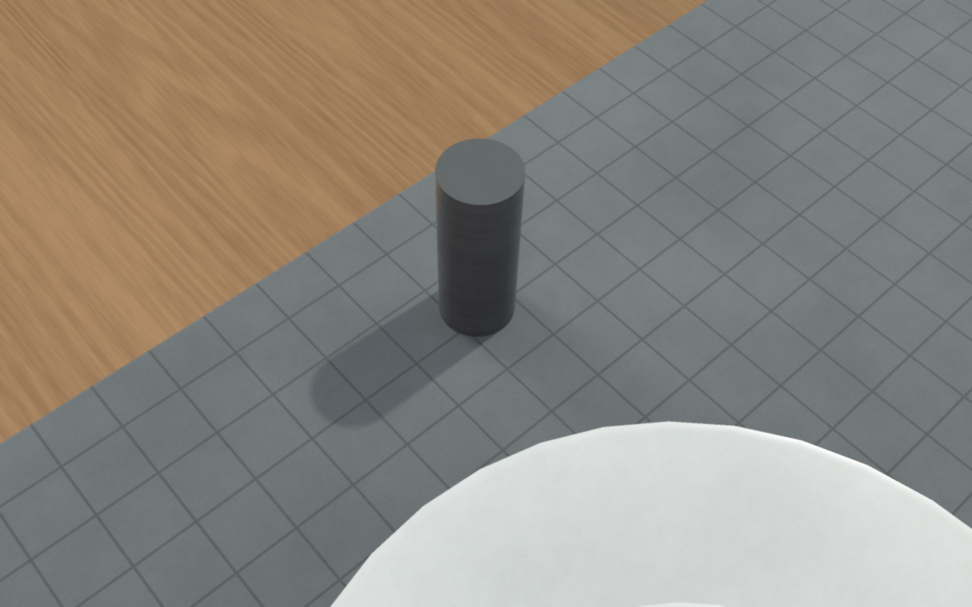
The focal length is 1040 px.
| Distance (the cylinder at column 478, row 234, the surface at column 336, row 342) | 66 mm |
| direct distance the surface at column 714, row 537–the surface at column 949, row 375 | 101 mm |
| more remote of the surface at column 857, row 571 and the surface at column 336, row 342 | The surface at column 336, row 342 |
